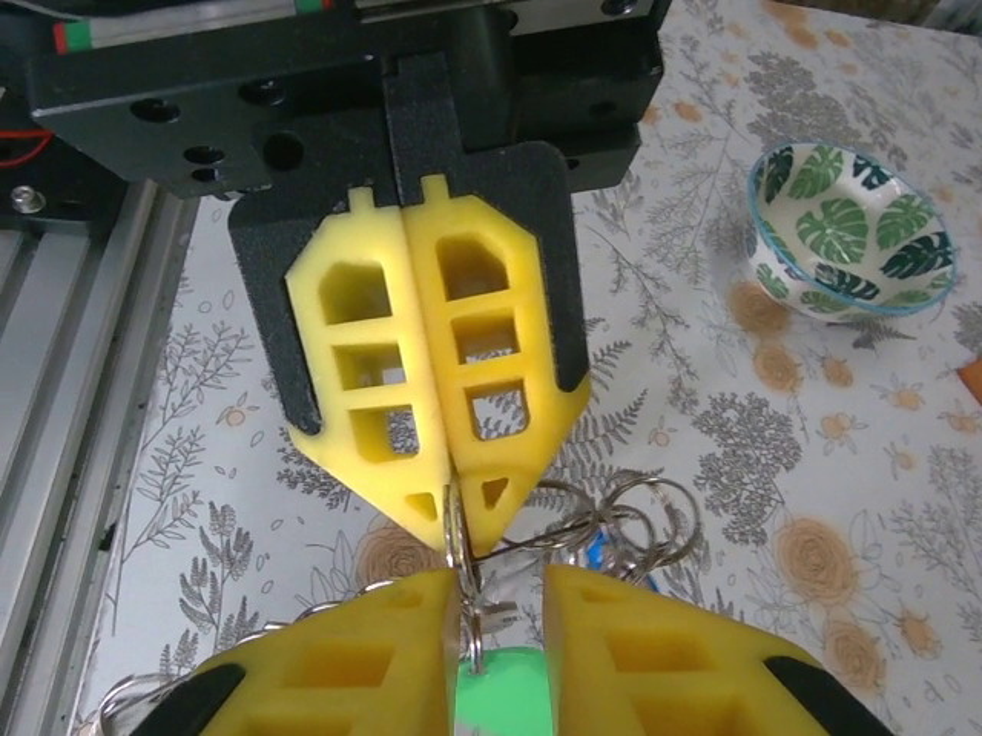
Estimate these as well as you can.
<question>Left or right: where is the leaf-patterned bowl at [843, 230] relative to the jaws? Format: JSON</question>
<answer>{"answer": "right"}</answer>
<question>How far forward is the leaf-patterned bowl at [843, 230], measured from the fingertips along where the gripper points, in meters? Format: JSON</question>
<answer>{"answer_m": 0.305}</answer>
